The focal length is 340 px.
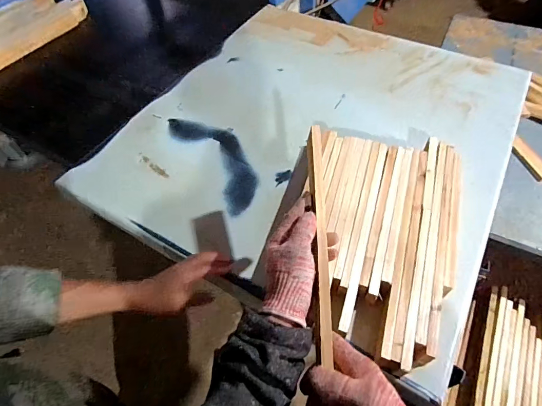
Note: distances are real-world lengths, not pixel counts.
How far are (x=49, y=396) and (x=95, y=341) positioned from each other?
211mm

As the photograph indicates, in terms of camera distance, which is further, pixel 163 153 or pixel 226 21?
pixel 226 21

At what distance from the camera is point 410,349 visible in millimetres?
475

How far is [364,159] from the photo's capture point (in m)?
0.683

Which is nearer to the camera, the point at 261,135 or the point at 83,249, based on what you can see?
the point at 261,135

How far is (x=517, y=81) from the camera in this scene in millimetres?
855

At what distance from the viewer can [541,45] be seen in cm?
141.4

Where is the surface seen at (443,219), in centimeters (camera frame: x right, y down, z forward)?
(30.2, 2.8, 59.2)

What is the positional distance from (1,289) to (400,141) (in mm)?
785

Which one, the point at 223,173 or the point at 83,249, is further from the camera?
the point at 83,249

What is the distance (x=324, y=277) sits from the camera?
43.1 cm

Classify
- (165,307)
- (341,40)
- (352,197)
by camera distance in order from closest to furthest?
(165,307)
(352,197)
(341,40)

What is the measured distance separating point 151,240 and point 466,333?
83.4 centimetres

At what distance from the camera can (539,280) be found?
1.396 meters

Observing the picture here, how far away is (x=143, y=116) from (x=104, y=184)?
0.782ft

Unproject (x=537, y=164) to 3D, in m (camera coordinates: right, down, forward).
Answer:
(0.803, -0.115, 1.018)

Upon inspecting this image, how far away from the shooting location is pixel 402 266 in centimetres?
54.6

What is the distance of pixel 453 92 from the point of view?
2.765 ft

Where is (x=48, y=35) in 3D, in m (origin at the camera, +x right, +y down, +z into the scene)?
(-0.728, -0.550, 1.104)

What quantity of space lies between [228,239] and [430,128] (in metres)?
0.537

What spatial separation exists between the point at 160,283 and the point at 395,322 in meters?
0.367

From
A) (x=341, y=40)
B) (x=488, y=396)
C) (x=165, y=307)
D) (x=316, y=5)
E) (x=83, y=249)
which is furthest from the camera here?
(x=83, y=249)

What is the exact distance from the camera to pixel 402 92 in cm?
85.7
